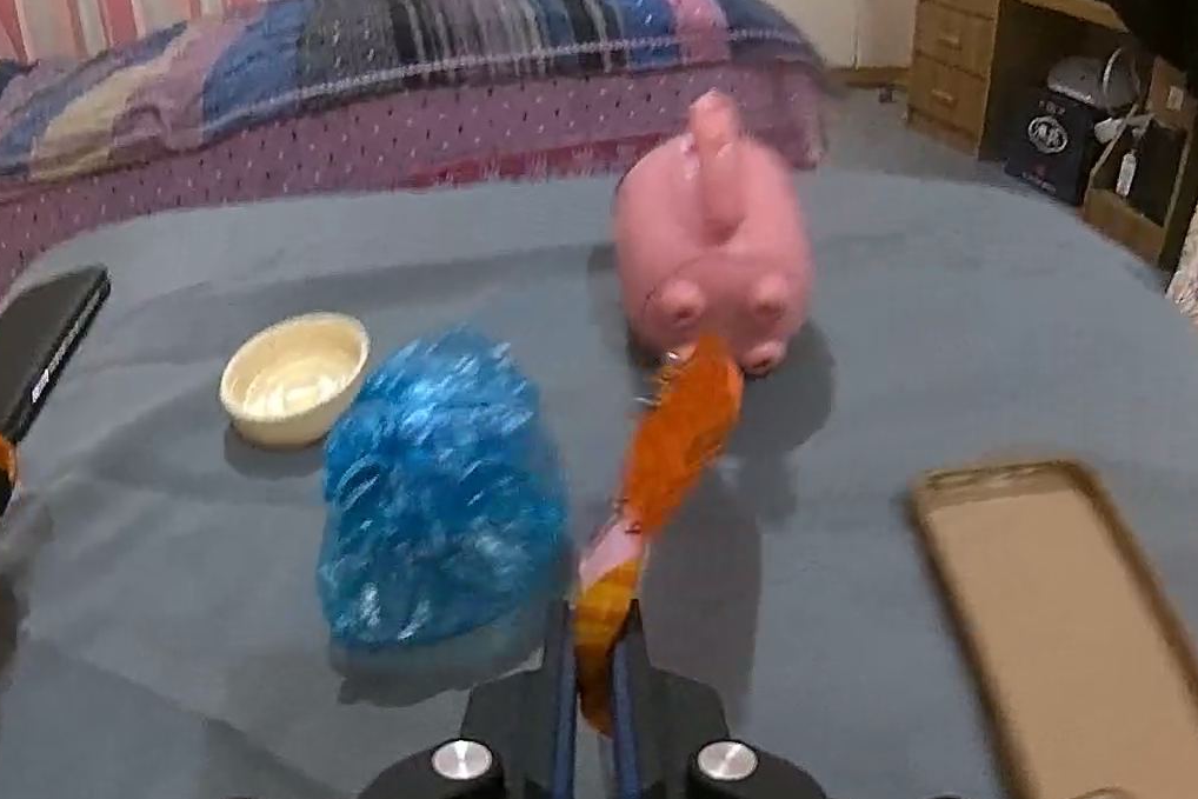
Is the blue plastic bag at (445, 490) more than 2.8 centimetres wide, edge to edge? Return a boolean. -> true
Distance from the tan phone case at (1105, 707) to the blue plastic bag at (445, 490), in cm? Reply in plain English. -> roughly 18.9 centimetres
